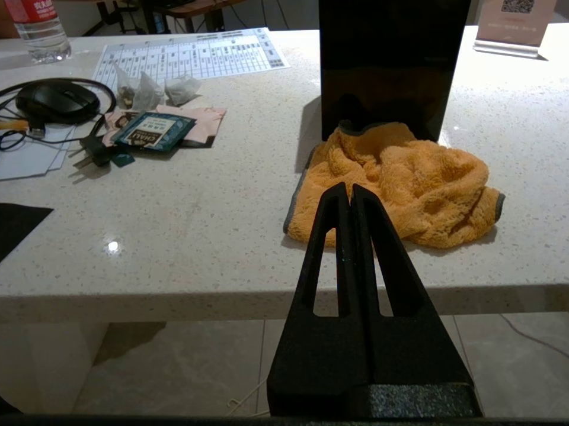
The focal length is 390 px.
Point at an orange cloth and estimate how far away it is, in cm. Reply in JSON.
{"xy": [424, 176], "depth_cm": 34.6}
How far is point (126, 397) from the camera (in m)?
1.039
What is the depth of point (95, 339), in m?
1.124
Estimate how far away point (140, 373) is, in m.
1.082
